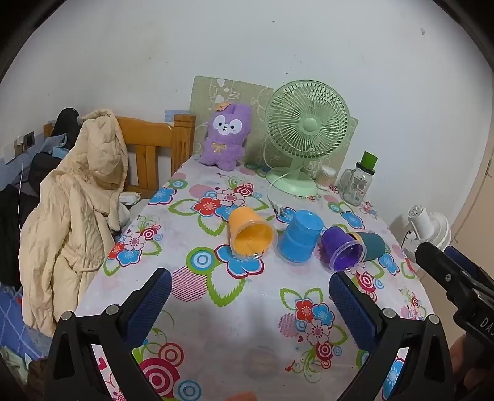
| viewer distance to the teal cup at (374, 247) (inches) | 13.3 |
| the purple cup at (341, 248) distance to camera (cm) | 29.1 |
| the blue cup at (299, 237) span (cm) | 9.2 |
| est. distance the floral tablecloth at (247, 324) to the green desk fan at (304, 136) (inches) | 15.9 |
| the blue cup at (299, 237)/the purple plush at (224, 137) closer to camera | blue cup |
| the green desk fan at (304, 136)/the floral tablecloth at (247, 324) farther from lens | green desk fan |
